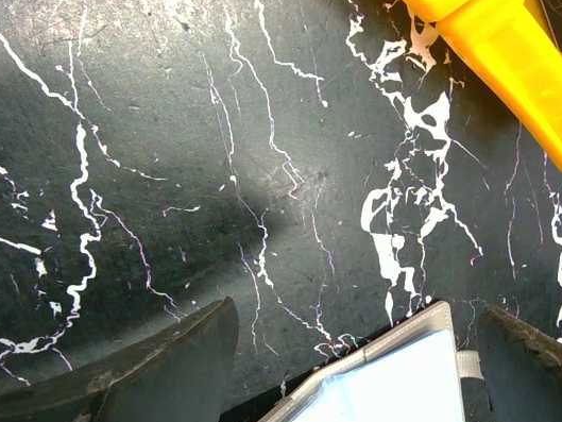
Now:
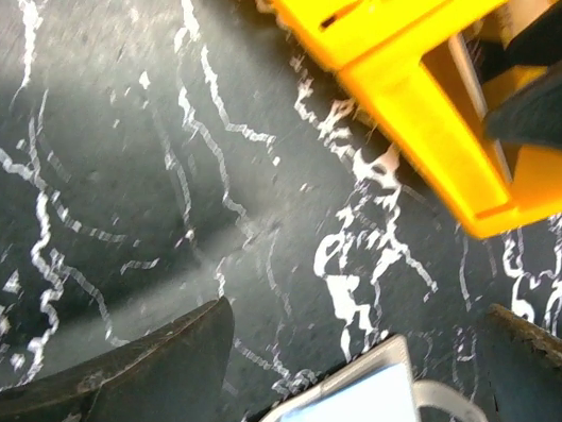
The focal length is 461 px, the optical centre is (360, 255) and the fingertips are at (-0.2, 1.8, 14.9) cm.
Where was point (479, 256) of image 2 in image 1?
[527, 221]
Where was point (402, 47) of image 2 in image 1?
out of view
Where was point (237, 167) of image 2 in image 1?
[284, 107]
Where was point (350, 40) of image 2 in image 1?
out of view
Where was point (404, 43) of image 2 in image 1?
out of view
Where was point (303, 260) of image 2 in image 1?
[348, 215]
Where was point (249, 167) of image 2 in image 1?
[296, 107]
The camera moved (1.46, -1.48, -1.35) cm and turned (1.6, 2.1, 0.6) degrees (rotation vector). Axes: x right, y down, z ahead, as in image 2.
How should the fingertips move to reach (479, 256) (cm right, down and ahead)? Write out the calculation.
In image 1: (527, 221)
Lens distortion: small
With the camera's turn undone = (527, 221) rotated by (-1.6, -2.1, -0.6) degrees = (508, 233)
Parallax in x = 508 - 479 = 29 px
Pixels from centre = 508 - 360 = 148 px
Depth = (focal length · move right - pixels from centre · move ahead) / parallax = (461 · 1.46 - 148 · (-1.35)) / 29 = (673.06 - (-199.8)) / 29 = 872.86 / 29 = 30.1 cm
Right of the camera = (x - centre x) · depth / focal length = (479 - 360) · 30.1 / 461 = 7.8 cm
Down from the camera = (y - centre y) · depth / focal length = (256 - 255) · 30.1 / 461 = 0.1 cm
From the fingertips = (right, down, depth) - fingertips = (7.8, 0.1, 30.1) - (-0.2, 1.8, 14.9) = (8.0, -1.7, 15.2) cm
Would closing now pinch that exact spot? no
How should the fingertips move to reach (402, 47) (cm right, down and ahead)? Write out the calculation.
In image 1: out of view, so can't triangulate
Estimated depth ≈ 16.0 cm
Right of the camera = (x - centre x) · depth / focal length = (402 - 360) · 16.0 / 461 = 1.5 cm
Down from the camera = (y - centre y) · depth / focal length = (47 - 255) · 16.0 / 461 = -7.2 cm
From the fingertips = (right, down, depth) - fingertips = (1.5, -7.2, 16.0) - (-0.2, 1.8, 14.9) = (1.7, -9.0, 1.1) cm
Would closing now pinch that exact spot? no
